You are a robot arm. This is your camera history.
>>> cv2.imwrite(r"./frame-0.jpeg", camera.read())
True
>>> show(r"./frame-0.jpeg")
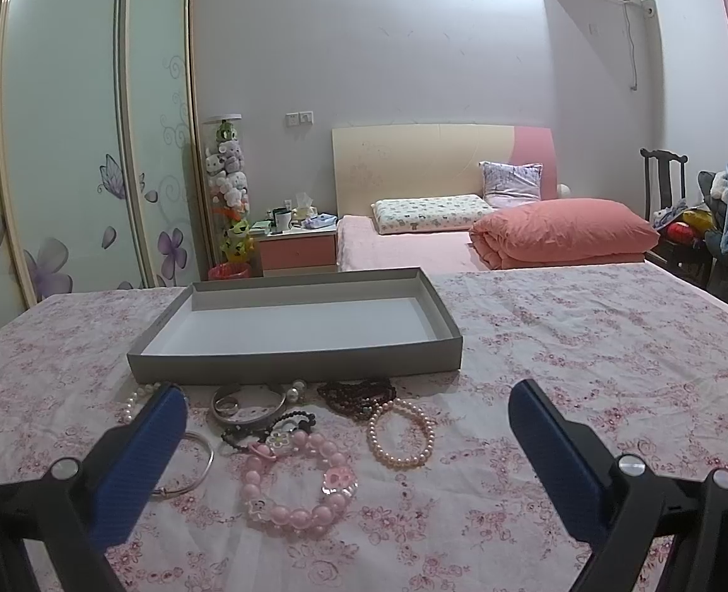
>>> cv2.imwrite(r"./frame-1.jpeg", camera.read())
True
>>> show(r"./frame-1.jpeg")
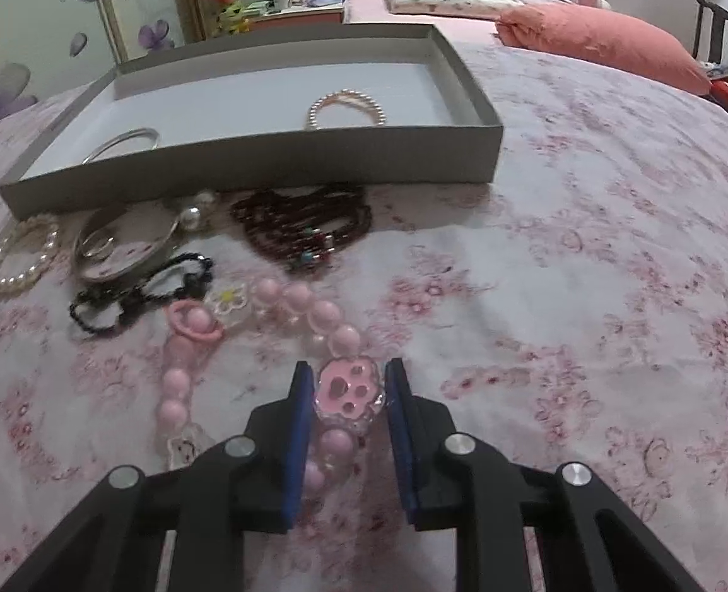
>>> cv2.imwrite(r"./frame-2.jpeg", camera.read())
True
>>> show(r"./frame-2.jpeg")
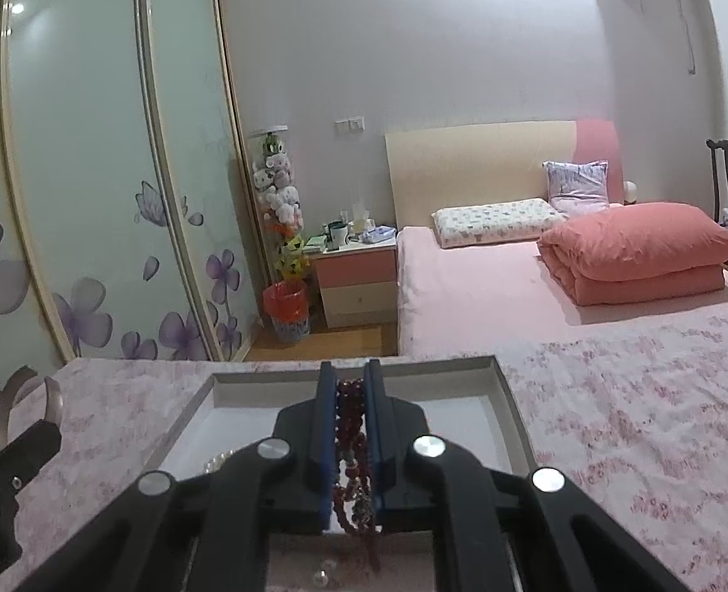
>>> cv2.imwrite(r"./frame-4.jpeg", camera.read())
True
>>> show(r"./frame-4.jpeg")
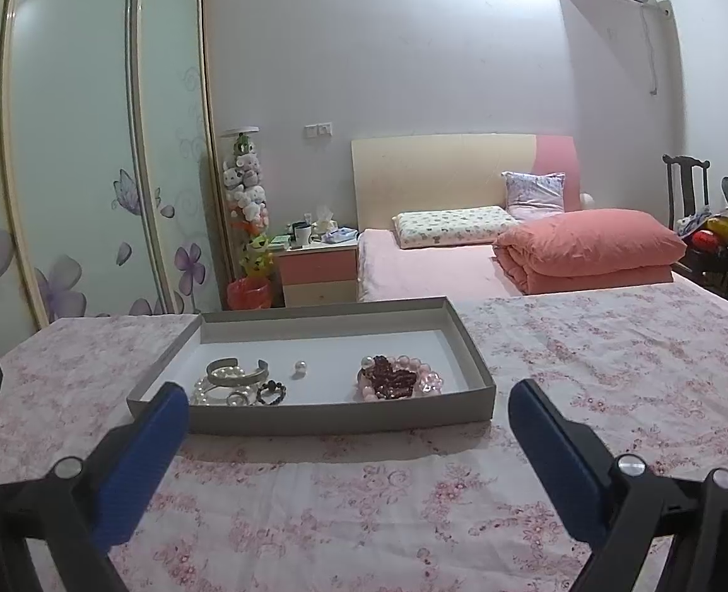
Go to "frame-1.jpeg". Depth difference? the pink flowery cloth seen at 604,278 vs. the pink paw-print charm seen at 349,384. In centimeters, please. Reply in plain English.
Behind the pink paw-print charm seen at 349,384, at a greater camera distance, sits the pink flowery cloth seen at 604,278, by 2.8 cm.

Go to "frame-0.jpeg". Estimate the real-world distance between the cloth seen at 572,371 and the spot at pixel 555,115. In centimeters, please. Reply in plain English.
distance from the cloth seen at 572,371 to the spot at pixel 555,115 is roughly 259.1 cm

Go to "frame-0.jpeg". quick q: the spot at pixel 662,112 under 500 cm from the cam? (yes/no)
Yes

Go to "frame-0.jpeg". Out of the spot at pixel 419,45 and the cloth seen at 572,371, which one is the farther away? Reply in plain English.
Of the spot at pixel 419,45 and the cloth seen at 572,371, the more remote from the camera is the spot at pixel 419,45.

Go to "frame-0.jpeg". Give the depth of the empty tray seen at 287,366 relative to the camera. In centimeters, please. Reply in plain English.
The image puts the empty tray seen at 287,366 at a depth of 33.7 cm.

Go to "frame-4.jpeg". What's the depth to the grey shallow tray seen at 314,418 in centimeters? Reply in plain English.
The depth of the grey shallow tray seen at 314,418 is 29.7 cm.

